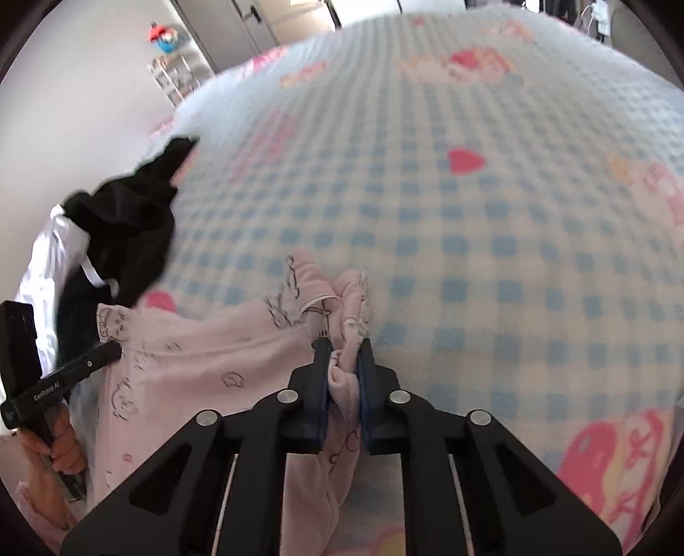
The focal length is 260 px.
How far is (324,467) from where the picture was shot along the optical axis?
0.311 feet

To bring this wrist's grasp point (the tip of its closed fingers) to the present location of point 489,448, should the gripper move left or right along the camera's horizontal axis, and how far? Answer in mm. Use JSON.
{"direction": "right", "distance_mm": 39}

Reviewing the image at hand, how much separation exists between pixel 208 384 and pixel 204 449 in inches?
4.41

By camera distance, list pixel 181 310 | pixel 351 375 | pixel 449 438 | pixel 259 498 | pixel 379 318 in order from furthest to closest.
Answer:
1. pixel 181 310
2. pixel 379 318
3. pixel 351 375
4. pixel 449 438
5. pixel 259 498

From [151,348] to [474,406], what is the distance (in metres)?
0.237

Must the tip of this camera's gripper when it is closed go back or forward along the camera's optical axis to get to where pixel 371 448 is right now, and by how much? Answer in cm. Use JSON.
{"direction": "back", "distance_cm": 6.1}

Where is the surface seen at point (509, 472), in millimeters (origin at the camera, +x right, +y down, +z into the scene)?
(47, 54, 49)

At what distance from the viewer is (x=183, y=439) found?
0.057 meters

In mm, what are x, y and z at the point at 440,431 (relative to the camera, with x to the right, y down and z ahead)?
(27, 42, 63)

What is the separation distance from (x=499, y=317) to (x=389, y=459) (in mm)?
92

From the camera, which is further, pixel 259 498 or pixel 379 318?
pixel 379 318

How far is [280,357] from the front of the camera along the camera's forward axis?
14.7cm

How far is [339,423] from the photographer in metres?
0.095

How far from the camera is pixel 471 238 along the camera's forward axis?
14.5cm

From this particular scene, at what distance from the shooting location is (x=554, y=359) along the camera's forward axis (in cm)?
9.9

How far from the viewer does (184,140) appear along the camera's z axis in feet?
1.333

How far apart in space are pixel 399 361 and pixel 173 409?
167 millimetres

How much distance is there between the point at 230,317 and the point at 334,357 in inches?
3.69

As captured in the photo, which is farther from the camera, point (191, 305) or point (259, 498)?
point (191, 305)

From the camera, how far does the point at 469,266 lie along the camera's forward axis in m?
0.138

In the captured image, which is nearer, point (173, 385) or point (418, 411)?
point (418, 411)

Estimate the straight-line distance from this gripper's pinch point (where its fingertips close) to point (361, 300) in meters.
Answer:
0.030

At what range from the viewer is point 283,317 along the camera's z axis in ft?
0.514

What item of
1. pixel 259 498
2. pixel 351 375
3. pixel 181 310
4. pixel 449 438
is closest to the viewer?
pixel 259 498

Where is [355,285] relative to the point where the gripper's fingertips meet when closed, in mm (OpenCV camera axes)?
(5, -35, 11)

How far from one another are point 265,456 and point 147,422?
7.19 inches

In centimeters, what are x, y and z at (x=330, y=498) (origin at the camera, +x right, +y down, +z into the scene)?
(-0.6, 10.0, 9.3)
